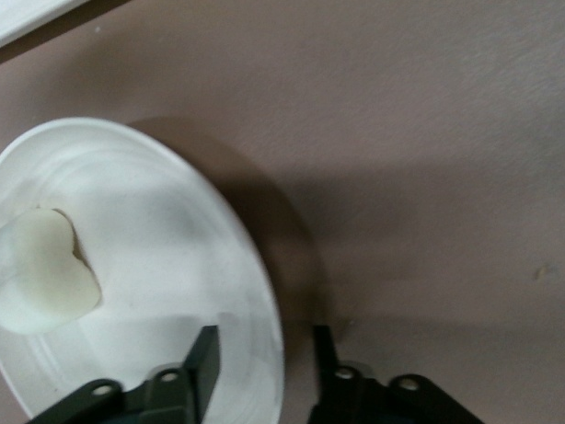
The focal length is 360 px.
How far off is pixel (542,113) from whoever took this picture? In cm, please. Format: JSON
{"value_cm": 11.4}

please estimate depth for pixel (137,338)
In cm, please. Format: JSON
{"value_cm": 20.2}

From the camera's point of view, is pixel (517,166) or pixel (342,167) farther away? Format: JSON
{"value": "pixel (342,167)"}

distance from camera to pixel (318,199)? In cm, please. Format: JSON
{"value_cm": 14.9}

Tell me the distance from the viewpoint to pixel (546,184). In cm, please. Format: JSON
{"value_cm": 11.7}

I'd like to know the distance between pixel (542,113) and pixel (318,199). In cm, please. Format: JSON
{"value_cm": 8.2}

